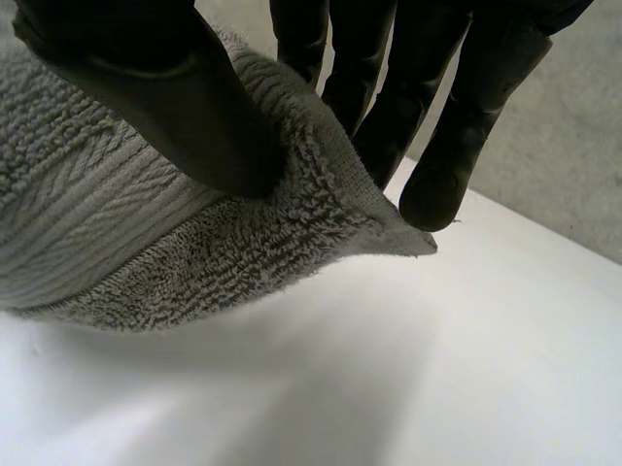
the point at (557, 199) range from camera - 57.9 cm
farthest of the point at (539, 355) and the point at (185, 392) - the point at (539, 355)
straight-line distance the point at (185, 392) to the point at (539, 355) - 32.5 cm
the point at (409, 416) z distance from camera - 28.1 cm
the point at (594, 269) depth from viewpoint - 52.7 cm
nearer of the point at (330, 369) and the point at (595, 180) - the point at (330, 369)
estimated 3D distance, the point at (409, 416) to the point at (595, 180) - 48.0 cm
